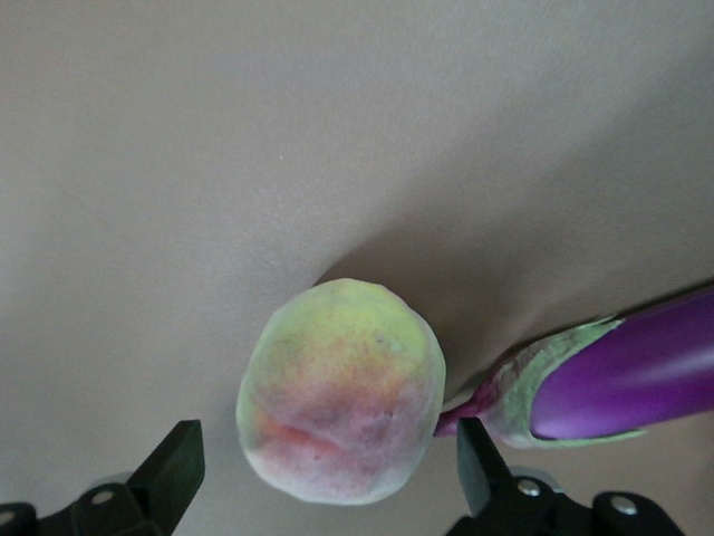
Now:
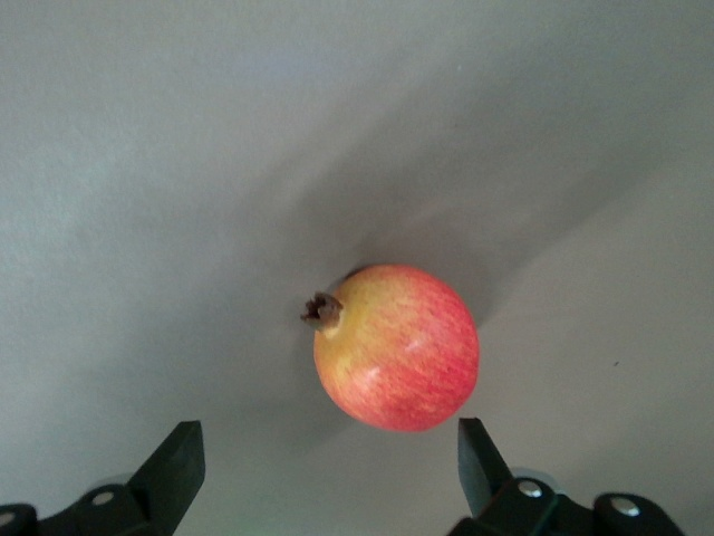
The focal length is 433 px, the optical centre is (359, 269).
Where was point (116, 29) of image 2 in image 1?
[546, 88]
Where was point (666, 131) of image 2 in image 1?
out of view
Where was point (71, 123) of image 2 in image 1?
[472, 196]
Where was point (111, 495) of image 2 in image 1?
on the gripper
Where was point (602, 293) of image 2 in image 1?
out of view
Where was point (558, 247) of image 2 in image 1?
out of view
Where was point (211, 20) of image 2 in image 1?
[670, 60]
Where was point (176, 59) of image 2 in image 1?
[613, 113]
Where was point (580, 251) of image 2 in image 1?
out of view
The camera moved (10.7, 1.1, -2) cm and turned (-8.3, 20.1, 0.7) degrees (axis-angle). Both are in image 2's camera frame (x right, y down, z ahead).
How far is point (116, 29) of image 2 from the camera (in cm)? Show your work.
In image 1: (546, 88)
Lens distortion: small
Without the rotation = (546, 88) rotated by (8.3, -20.1, -0.7) degrees = (388, 27)
Shift in x = 388 - 116 = 272 px
Pixels from centre = 388 - 359 = 29 px
Depth = (focal length · move right - pixels from centre · move ahead) / shift = (433 · 10.7 - 29 · (-2)) / 272 = (4633.1 - (-58)) / 272 = 4691.1 / 272 = 17.2 cm
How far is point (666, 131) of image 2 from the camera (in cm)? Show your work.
In image 1: out of view, so can't triangulate
Depth by eye ≈ 21.3 cm
